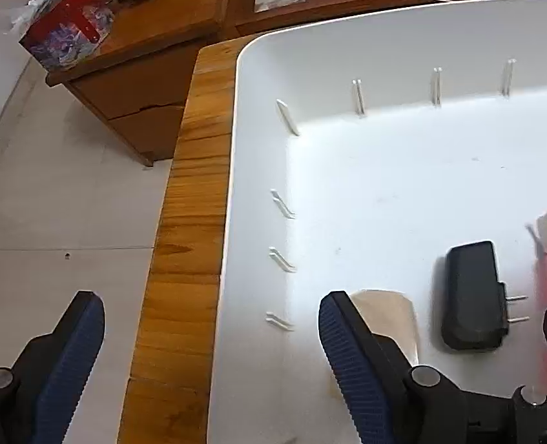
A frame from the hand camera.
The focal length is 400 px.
Query: what is distance between the wooden table located at (168, 281) and the spot at pixel (524, 133)
(Unit: inches)
Result: About 11.0 inches
Query: Where along the depth axis is the spot at pixel (392, 84), counting from the camera? (Unit: inches)
Result: About 10.2 inches
Query: What distance is there between the spot at pixel (230, 237) and the spot at pixel (258, 65)? (Unit: inches)
Result: About 4.8 inches
Query: Tell me if the spot at pixel (524, 133) is nearer to the camera than 18 inches. (Y/N)
Result: Y
Query: Estimate how far from the lens the wooden table located at (168, 281) is. (Unit: inches)
Result: About 10.9 inches
